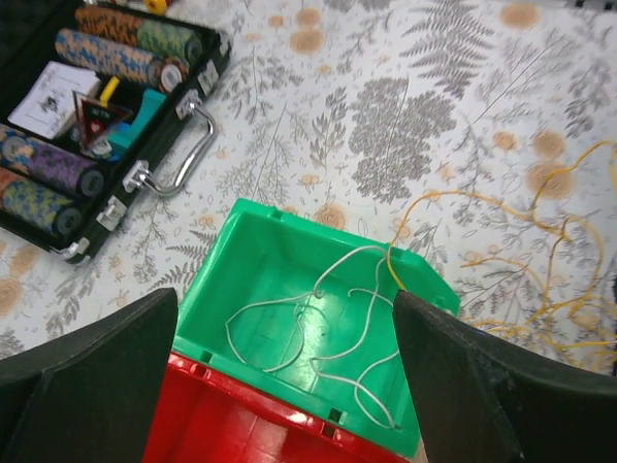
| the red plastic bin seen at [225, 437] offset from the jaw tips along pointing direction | 0.7 centimetres |
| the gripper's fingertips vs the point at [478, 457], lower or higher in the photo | Higher |
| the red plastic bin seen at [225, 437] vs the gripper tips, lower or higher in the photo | Lower |
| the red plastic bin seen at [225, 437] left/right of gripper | Left |
